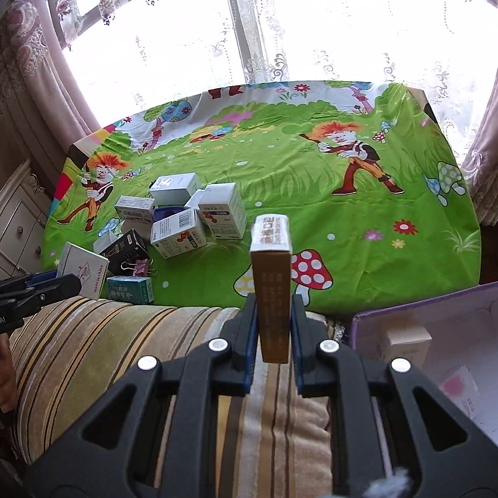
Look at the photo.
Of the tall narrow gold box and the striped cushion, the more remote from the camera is the striped cushion.
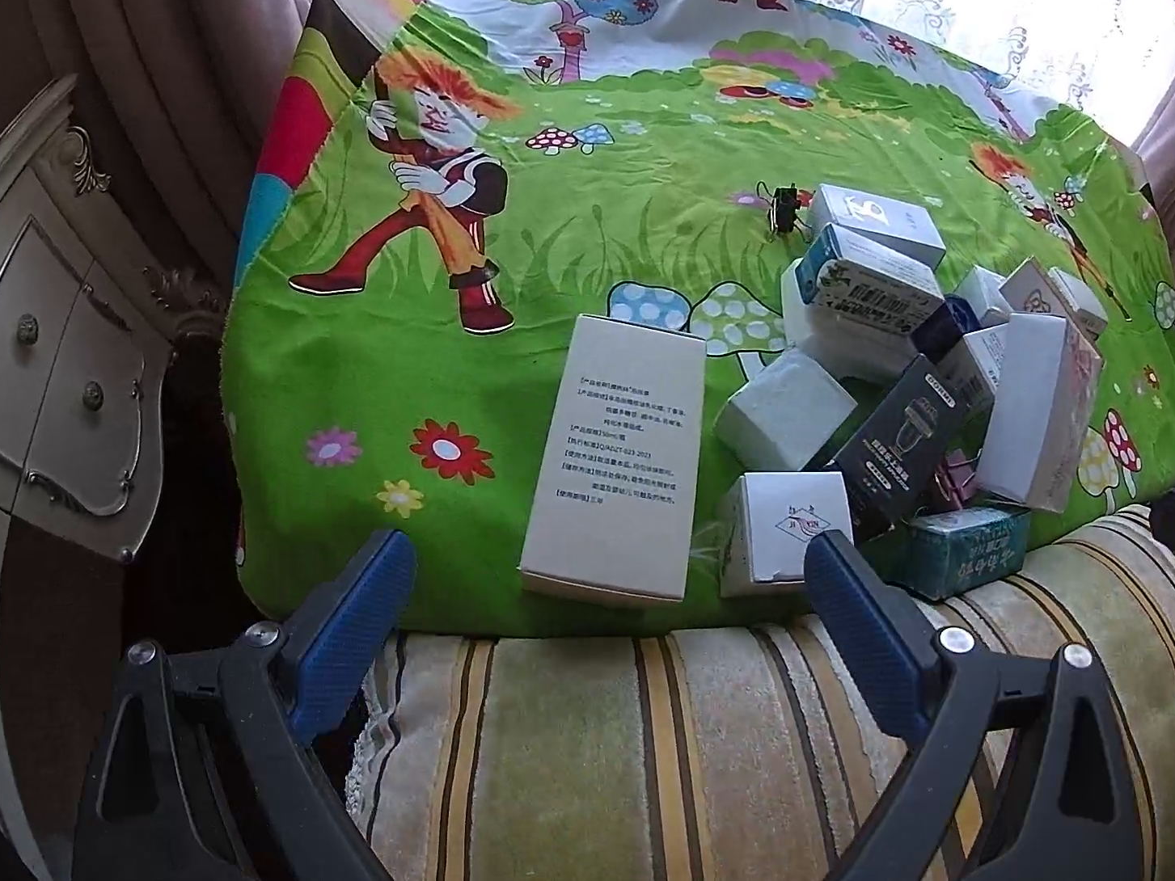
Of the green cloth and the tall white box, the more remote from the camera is the green cloth.
